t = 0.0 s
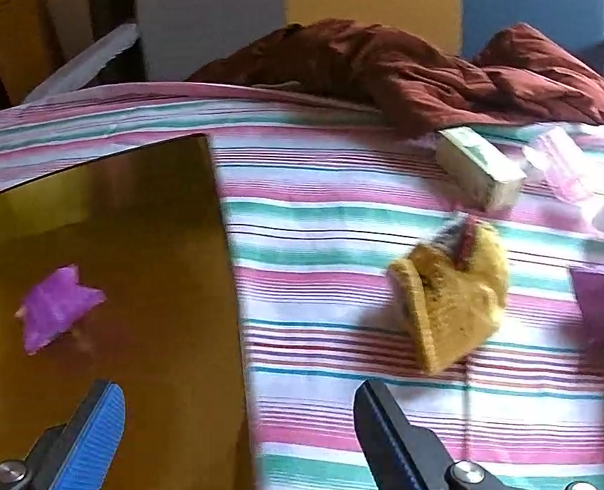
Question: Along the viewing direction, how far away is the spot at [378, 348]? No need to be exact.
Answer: Approx. 23 cm.

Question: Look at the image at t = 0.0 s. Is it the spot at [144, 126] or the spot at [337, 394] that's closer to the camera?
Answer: The spot at [337, 394].

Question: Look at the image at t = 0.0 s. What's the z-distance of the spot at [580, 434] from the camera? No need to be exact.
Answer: Approx. 18 cm.

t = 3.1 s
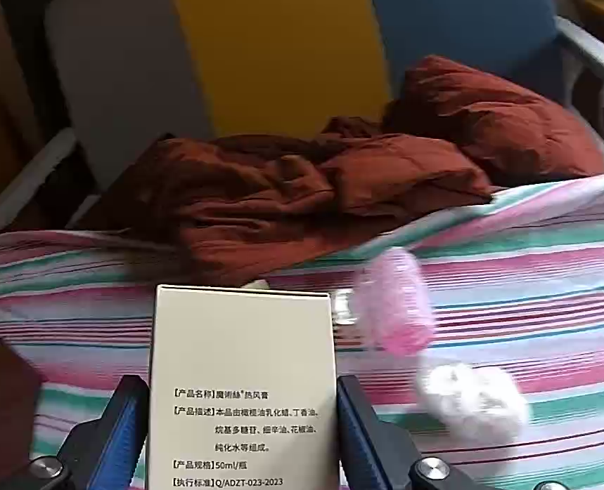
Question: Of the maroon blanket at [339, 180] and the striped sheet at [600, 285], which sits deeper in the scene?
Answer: The maroon blanket.

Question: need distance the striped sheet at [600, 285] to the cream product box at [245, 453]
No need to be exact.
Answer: Approx. 28 cm.

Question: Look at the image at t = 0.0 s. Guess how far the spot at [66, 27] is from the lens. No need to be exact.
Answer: Approx. 120 cm.

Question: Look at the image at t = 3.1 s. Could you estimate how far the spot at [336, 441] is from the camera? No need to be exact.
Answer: Approx. 11 cm.

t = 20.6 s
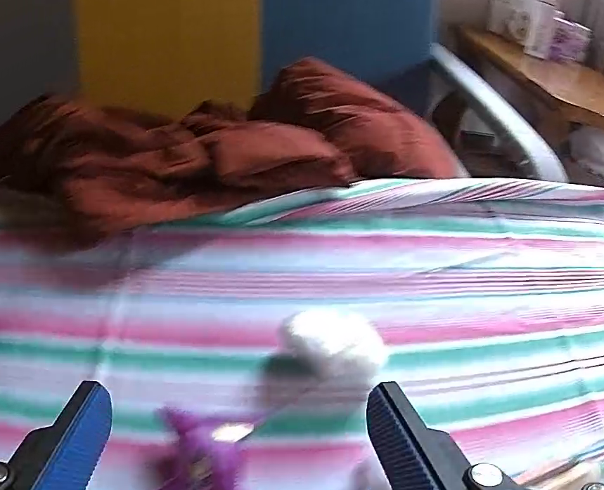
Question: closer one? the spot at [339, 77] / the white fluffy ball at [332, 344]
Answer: The white fluffy ball at [332, 344].

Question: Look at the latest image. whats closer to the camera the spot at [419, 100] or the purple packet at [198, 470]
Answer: The purple packet at [198, 470].

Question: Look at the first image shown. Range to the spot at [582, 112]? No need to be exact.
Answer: Approx. 37 cm.

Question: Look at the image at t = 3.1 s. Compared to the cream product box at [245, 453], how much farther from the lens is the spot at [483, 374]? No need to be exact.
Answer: Approx. 11 cm.

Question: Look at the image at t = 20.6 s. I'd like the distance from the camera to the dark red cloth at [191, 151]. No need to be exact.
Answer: Approx. 37 cm.

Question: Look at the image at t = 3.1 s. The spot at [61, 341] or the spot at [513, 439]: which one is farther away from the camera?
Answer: The spot at [61, 341].

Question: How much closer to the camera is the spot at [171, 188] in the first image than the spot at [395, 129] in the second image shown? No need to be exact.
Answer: 25 cm.

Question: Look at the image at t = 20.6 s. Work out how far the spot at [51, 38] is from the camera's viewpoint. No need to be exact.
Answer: Approx. 72 cm.

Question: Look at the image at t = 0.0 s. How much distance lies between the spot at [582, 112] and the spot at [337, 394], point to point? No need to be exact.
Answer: Approx. 39 cm.

